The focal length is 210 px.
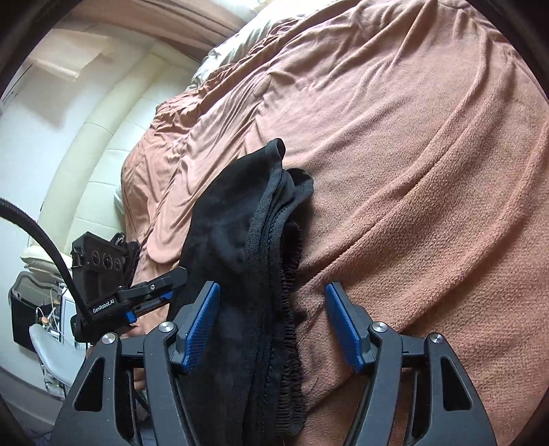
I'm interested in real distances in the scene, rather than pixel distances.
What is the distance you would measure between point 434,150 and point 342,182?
6.5 centimetres

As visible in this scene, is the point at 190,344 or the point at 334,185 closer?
the point at 190,344

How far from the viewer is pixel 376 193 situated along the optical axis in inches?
4.41

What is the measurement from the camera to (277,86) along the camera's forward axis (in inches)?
10.74

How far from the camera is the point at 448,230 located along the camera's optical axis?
0.247 feet

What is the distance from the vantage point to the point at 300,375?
0.106 m

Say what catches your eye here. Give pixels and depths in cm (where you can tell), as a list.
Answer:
- chair [47,343]
- cream padded headboard [85,154]
- blanket [411,171]: 9.9 cm
- pants [240,240]

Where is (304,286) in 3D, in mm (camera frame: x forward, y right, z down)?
(128, 20, 31)

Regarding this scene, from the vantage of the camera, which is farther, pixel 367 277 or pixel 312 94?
pixel 312 94

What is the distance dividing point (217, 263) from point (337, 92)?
191 mm

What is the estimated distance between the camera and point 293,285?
0.135 meters

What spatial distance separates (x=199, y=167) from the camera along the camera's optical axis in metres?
0.397

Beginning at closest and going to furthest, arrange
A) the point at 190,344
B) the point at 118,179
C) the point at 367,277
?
1. the point at 190,344
2. the point at 367,277
3. the point at 118,179

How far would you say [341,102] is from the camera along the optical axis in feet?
0.544

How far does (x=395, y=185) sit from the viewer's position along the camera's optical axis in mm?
104

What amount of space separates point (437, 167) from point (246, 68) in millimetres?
468

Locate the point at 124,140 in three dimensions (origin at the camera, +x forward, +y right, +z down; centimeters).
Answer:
(96.8, -83.7, -54.2)
